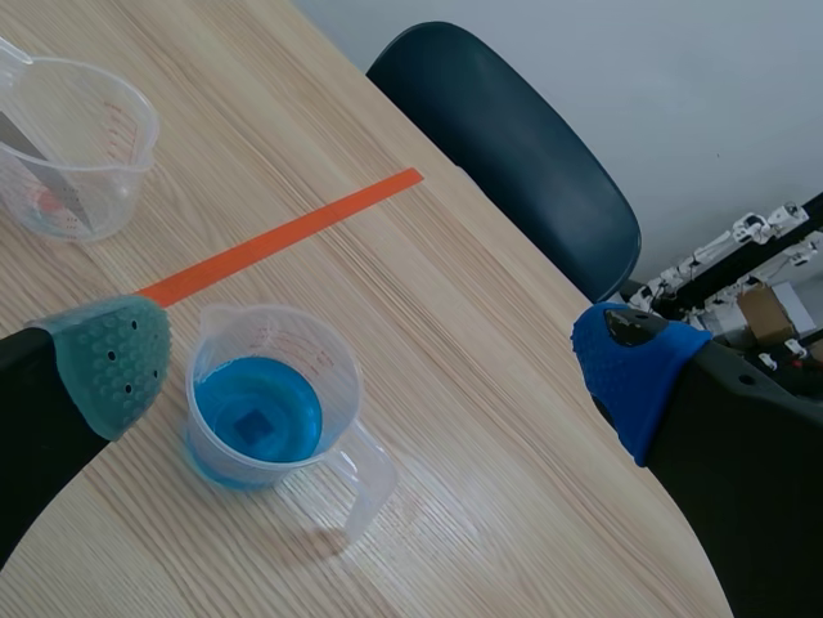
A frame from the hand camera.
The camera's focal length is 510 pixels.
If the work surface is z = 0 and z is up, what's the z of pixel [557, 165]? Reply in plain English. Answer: It's 1.9 inches up.
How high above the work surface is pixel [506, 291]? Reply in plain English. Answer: Its height is 0.0 inches.
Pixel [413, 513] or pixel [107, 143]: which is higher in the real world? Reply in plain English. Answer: Pixel [107, 143] is higher.
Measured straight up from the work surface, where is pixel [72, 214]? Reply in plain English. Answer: It's 1.6 inches up.
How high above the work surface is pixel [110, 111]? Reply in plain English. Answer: Its height is 2.4 inches.
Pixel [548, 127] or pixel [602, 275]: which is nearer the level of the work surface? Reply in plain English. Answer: It's pixel [602, 275].
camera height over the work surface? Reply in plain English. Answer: The camera is at 13.1 inches.
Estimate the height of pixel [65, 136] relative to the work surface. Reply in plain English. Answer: Its height is 1.4 inches.
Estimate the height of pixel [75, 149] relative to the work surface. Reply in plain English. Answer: It's 0.8 inches up.
